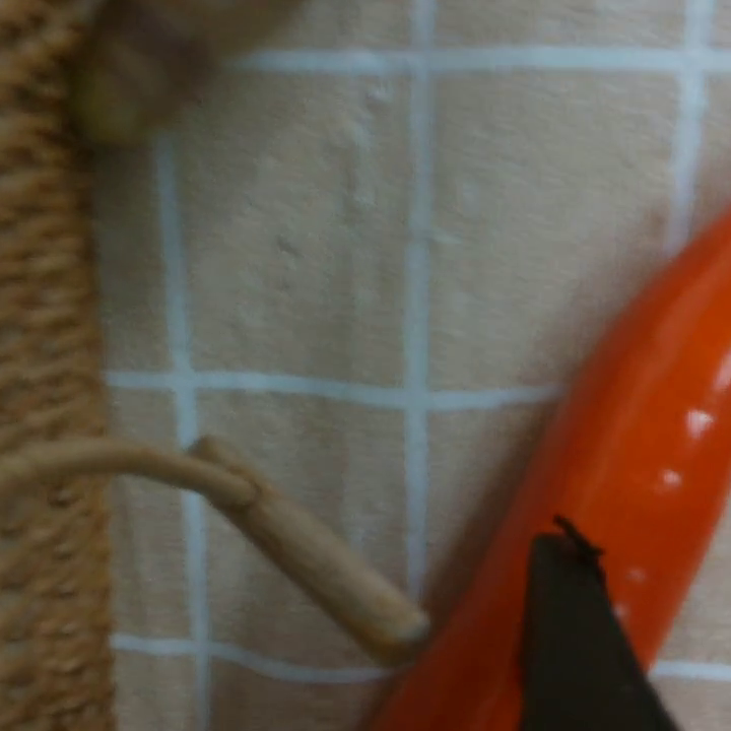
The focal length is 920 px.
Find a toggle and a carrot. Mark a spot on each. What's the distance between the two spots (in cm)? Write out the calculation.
Toggle: at (315, 568), depth ≈ 10.4 cm
Carrot: at (661, 405), depth ≈ 11.7 cm
Gap across the image ≈ 4.7 cm
Depth gap = 11.7 − 10.4 = 1.3 cm
Distance = √(gap across the image² + depth gap²) = √(4.7² + 1.3²) = 4.9 cm
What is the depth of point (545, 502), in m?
0.12
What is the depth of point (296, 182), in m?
0.14
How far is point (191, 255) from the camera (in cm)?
14.3
